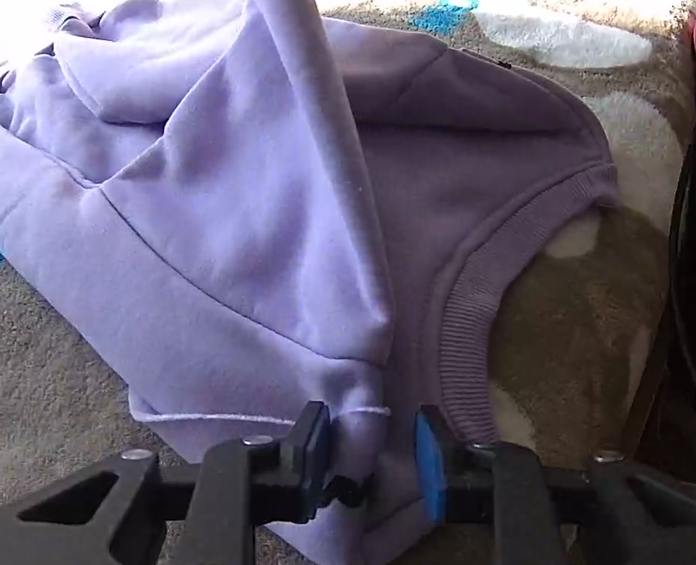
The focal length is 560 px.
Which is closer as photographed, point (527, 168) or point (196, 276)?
point (196, 276)

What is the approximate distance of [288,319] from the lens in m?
0.180

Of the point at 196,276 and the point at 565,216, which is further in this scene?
the point at 565,216

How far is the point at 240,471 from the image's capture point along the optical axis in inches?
3.51

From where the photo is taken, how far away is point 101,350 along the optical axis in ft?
0.624

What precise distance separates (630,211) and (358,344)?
16.0 centimetres

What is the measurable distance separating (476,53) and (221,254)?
8.44 inches

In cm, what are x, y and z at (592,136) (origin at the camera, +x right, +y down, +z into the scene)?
(11.7, -7.1, 24.3)

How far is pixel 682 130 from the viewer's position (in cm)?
28.7

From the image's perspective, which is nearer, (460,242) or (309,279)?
(309,279)

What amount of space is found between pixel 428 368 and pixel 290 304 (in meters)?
0.050

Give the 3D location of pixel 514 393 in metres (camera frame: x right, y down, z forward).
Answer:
(0.059, 0.039, 0.187)

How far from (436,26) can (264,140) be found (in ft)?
0.641

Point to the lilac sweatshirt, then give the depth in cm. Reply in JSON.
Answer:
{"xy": [220, 199], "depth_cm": 20.3}

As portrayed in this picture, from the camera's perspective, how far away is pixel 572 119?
244 millimetres

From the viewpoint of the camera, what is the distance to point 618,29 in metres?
0.330

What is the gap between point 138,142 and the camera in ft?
0.856

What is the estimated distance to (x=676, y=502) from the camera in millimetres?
73
